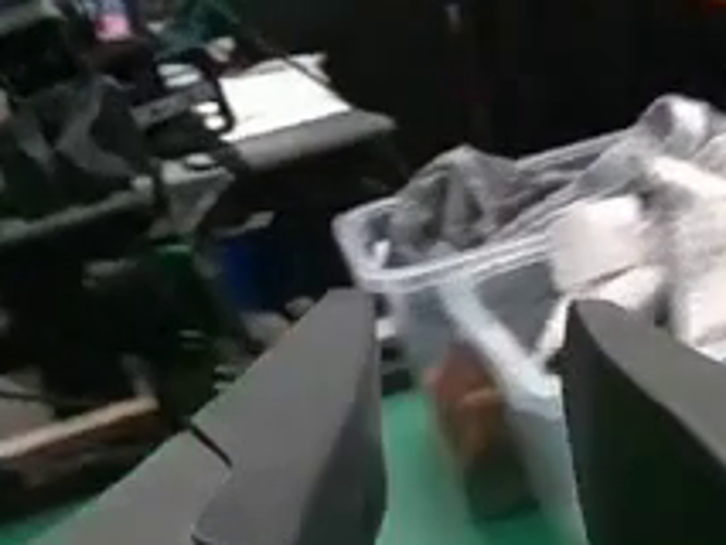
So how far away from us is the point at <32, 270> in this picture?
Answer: about 101.3 cm
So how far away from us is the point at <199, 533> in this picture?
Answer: about 6.4 cm
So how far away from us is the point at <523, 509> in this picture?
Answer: about 61.6 cm
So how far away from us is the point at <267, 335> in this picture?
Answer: about 82.2 cm
